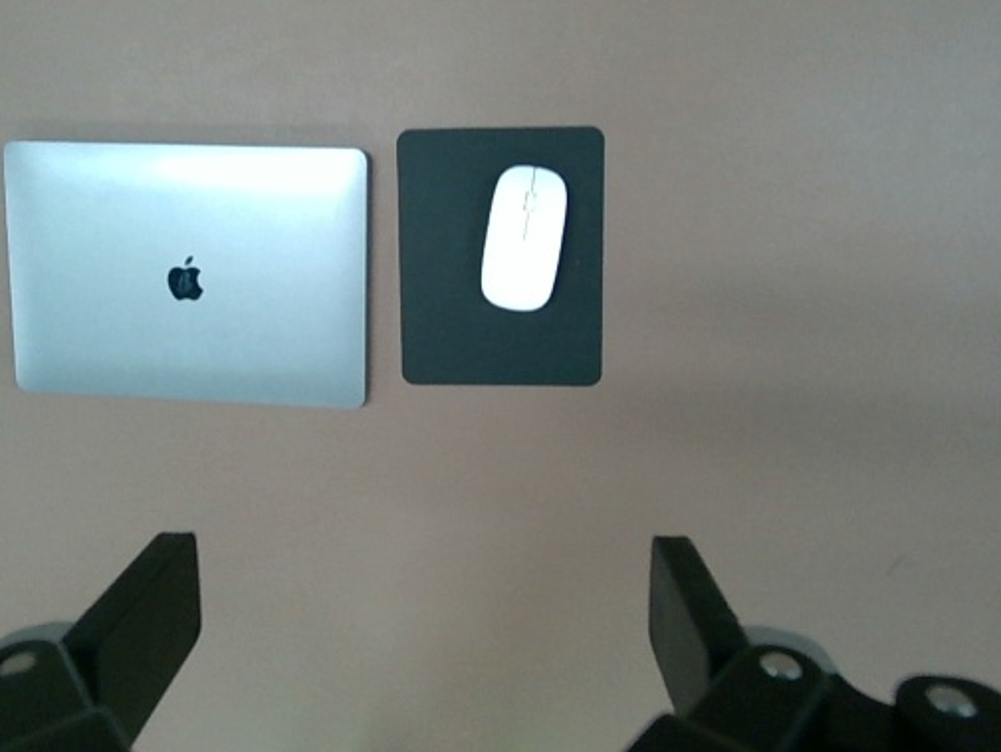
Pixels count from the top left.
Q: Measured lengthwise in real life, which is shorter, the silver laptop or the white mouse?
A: the white mouse
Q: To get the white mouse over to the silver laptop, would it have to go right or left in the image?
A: left
